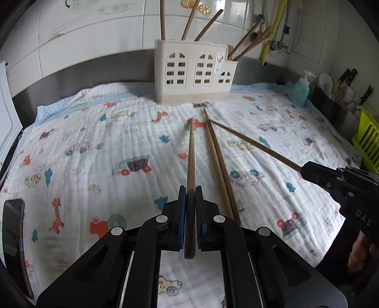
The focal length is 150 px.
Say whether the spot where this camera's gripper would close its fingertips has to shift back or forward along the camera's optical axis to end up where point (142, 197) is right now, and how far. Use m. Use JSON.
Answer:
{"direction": "forward", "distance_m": 0.022}

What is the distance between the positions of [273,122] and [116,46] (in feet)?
1.487

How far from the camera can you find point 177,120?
263 millimetres

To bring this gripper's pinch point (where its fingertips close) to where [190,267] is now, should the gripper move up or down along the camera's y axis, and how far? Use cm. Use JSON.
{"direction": "down", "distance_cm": 7.2}

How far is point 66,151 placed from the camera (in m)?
0.181

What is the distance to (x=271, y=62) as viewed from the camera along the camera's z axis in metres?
0.472

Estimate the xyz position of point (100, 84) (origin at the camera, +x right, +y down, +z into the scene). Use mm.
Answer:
(-249, -188, 312)

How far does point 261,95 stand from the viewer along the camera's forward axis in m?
0.434

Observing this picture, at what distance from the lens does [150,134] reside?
228 millimetres

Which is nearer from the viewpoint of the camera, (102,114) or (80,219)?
(80,219)

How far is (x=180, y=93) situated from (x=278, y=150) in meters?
0.231

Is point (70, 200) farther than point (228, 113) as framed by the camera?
No

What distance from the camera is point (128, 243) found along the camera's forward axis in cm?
6.3

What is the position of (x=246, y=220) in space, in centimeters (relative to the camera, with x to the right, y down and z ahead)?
(6.3, 7.6, 14.4)

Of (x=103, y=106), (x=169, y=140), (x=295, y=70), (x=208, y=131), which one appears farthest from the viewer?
(x=295, y=70)

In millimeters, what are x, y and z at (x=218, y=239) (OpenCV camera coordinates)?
(14, 45, 66)

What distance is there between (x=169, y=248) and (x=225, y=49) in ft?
1.109

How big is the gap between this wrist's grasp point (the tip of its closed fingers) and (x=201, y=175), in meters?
0.055

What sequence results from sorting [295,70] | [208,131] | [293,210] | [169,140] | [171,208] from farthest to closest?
[295,70] > [208,131] > [169,140] > [293,210] > [171,208]

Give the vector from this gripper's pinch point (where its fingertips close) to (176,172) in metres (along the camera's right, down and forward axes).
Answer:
(-0.018, -0.010, 0.052)

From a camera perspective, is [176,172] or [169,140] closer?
[176,172]

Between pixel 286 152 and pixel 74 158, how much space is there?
367 millimetres

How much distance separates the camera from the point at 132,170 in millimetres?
178

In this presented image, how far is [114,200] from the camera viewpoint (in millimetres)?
144

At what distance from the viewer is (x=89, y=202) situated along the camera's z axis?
0.135 meters

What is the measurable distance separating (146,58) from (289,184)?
0.425m

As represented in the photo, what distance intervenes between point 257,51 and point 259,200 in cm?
55.5
